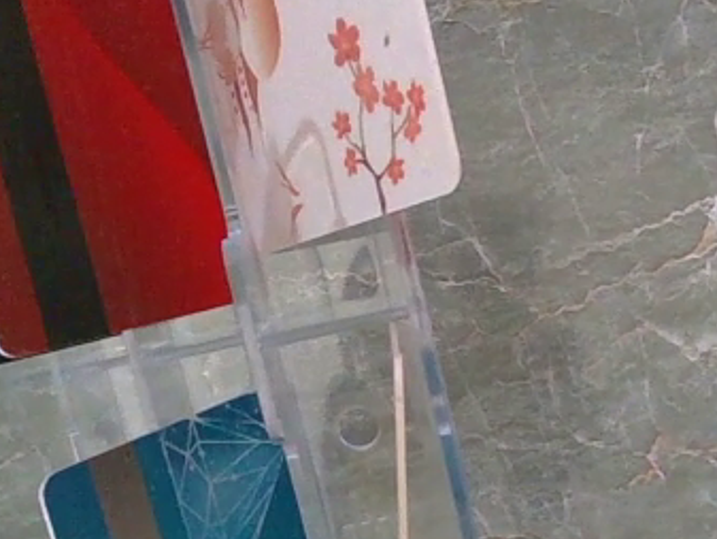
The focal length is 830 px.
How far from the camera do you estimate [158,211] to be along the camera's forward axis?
134mm

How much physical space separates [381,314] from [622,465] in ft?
0.22

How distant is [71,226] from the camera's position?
0.12 meters

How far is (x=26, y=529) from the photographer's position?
0.695 feet

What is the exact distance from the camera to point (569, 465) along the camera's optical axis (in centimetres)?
19.3

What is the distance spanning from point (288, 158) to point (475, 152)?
3.51 inches

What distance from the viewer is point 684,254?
0.617 feet

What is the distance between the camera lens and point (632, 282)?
19.0cm

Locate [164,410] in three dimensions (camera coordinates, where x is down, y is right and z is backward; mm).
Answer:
(35, -47, -205)

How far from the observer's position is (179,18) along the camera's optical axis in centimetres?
13.6

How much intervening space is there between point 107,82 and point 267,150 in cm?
3.0

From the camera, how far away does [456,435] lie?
0.642 ft

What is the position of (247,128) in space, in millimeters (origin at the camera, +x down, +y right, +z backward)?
(-20, -16, -122)

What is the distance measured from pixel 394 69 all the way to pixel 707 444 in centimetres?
14.1

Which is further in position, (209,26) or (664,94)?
(664,94)

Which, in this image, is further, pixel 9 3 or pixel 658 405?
pixel 658 405

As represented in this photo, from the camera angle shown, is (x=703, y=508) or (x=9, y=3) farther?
(x=703, y=508)

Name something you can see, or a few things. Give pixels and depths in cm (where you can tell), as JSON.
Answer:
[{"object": "thin card", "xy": [403, 482]}, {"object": "red card", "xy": [126, 58], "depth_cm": 13.3}, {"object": "rack", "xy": [339, 376], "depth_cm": 19.7}]
